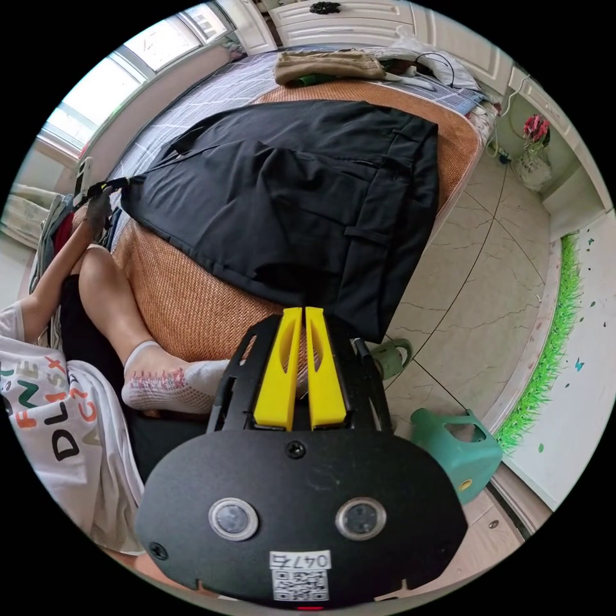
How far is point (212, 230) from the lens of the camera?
0.790 feet

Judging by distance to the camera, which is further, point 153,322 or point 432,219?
point 153,322

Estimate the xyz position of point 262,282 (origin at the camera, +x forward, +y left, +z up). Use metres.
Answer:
(0.212, 0.056, 0.036)

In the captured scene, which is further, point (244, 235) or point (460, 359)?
point (460, 359)

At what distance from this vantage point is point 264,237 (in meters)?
0.21

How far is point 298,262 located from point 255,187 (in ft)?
0.49

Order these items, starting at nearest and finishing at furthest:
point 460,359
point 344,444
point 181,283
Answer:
1. point 344,444
2. point 181,283
3. point 460,359

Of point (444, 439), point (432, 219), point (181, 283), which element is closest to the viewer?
point (432, 219)

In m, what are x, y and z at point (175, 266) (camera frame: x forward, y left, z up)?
(0.252, 0.226, 0.077)

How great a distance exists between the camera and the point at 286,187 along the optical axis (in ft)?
0.67

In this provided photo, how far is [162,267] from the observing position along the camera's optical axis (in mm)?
260

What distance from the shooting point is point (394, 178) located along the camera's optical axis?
0.607 ft

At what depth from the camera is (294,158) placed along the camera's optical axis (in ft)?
0.67

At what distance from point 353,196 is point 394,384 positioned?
0.67 m

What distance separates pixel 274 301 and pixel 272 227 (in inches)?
3.56

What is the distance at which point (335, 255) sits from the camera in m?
0.20

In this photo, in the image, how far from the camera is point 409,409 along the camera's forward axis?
59.9cm

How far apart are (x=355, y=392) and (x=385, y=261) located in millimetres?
165

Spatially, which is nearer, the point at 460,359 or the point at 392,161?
the point at 392,161

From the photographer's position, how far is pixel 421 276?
0.63 meters

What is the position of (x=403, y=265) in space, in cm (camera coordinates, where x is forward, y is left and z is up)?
(19.1, -11.3, 5.4)

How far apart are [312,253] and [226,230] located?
14.1cm

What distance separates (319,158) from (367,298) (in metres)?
0.22
